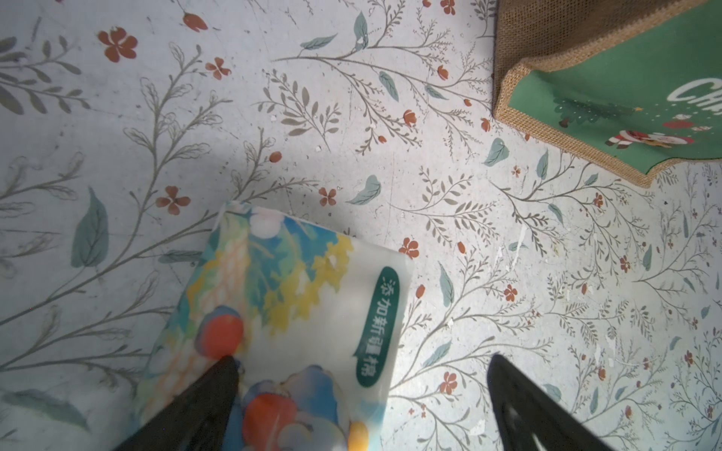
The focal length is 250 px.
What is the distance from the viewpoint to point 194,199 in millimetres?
137

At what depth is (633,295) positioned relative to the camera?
11.10 inches

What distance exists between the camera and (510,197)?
0.225 metres

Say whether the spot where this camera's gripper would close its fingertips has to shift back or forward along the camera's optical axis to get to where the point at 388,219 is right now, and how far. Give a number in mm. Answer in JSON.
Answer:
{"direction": "forward", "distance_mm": 83}

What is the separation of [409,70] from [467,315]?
0.604ft

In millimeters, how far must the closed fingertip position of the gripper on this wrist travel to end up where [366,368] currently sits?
8

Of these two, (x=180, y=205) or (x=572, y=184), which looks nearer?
(x=180, y=205)

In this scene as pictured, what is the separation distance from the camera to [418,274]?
0.604 feet

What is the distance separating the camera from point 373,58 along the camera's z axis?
0.606 ft

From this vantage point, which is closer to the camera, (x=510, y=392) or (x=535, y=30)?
(x=510, y=392)

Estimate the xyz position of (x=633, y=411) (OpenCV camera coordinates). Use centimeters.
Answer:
(28.4, 18.2, 26.3)

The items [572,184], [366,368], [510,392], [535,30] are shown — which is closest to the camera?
[510,392]

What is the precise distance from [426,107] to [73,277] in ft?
0.755

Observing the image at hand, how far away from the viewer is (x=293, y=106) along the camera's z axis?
0.160m

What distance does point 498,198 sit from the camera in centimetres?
21.9

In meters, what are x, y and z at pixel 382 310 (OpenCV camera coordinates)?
(0.009, 0.034, 0.107)

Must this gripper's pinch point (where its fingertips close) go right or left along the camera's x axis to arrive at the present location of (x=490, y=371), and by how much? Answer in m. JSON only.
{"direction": "right", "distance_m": 0.048}

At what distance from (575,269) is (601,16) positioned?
196mm

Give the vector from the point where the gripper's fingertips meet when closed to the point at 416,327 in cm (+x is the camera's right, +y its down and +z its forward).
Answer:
(3.9, 1.8, 8.5)

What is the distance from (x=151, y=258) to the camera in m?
0.128

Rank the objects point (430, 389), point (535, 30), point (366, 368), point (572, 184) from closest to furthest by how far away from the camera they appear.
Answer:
1. point (366, 368)
2. point (430, 389)
3. point (535, 30)
4. point (572, 184)

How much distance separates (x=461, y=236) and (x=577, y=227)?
14.9 cm

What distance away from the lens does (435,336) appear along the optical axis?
185 mm

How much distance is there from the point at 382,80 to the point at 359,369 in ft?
0.579

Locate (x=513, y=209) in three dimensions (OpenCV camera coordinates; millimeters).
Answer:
(136, -13, 224)

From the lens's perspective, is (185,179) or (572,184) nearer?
(185,179)

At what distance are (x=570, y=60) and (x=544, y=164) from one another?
0.095 meters
